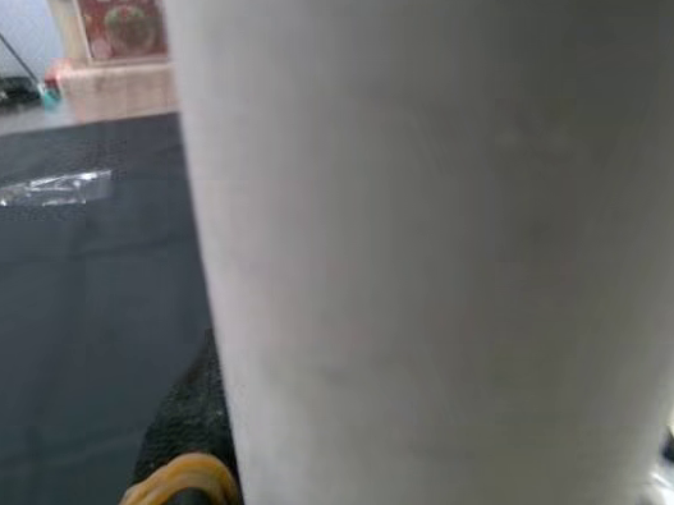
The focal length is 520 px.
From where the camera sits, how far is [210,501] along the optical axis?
65 millimetres

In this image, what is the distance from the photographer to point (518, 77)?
0.044 metres

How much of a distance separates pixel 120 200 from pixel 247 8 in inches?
20.43

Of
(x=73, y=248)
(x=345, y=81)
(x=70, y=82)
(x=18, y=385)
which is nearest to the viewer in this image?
(x=345, y=81)

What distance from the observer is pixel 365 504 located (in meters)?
0.064

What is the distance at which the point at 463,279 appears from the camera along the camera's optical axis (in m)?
0.051

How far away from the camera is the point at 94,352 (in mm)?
341

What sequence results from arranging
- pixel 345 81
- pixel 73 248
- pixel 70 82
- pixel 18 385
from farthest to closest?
1. pixel 70 82
2. pixel 73 248
3. pixel 18 385
4. pixel 345 81

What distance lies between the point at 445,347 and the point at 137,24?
1165 mm

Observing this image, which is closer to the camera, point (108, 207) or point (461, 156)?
point (461, 156)

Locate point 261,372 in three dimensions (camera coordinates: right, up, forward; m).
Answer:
(-0.009, -0.014, 0.061)

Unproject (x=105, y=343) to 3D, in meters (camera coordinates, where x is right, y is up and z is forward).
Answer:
(-0.156, -0.061, 0.348)

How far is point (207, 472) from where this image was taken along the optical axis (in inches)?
2.62

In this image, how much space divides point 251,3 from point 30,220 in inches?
20.96

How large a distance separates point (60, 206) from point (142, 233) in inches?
4.58

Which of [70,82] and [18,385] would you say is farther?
[70,82]

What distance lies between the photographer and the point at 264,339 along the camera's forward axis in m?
0.059

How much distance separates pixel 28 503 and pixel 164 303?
0.153 metres

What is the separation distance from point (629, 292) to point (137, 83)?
1160 mm

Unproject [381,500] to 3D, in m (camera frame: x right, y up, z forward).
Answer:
(0.005, -0.030, 0.063)

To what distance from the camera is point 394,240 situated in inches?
1.96

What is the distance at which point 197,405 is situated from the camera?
70 millimetres
